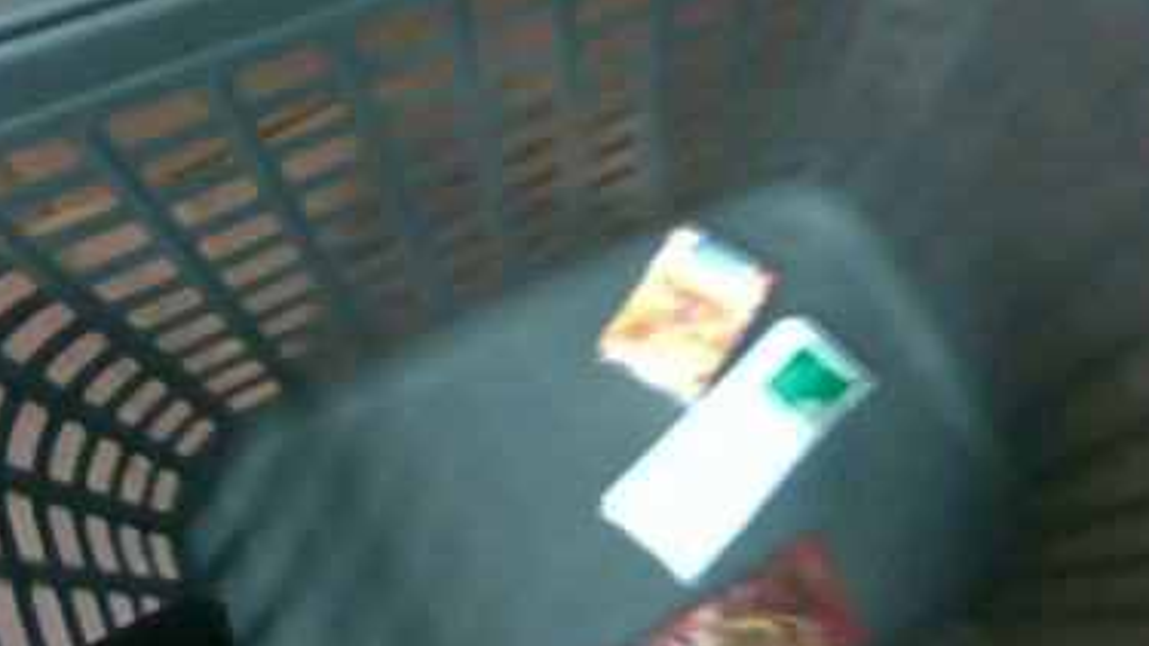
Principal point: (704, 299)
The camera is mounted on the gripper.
What is the camera-relative position of the orange packet, in centimeters, with the axes x right, y up, z backward? Answer: (-1.2, -0.8, -46.4)
